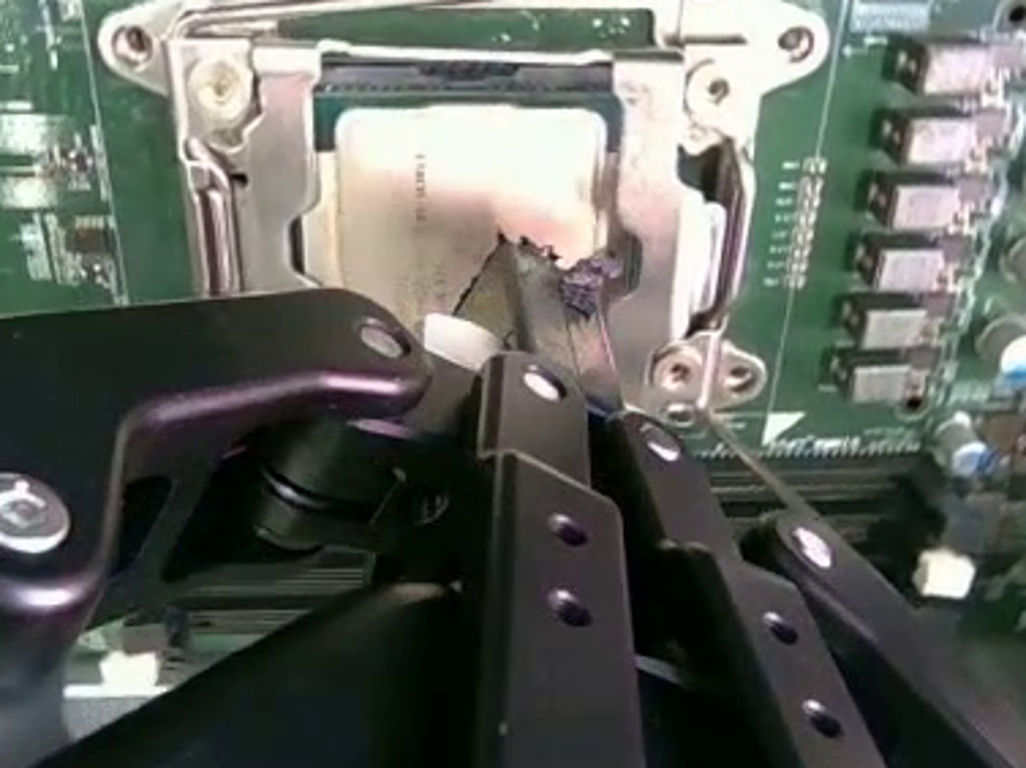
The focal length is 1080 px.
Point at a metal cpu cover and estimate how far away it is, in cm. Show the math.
Position in the image: (453, 148)
Opposite edges: (102, 45), (752, 204)
Size in the image = √((752 - 102)² + (204 - 45)²) = 669 px
Real size ≈ 9.6 cm
Depth = focal length × real size / size in the image = 1080 × 9.6 / 669 = 15.5 cm
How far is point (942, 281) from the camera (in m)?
0.174
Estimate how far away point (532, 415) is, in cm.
11.5
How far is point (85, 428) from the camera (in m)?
0.081
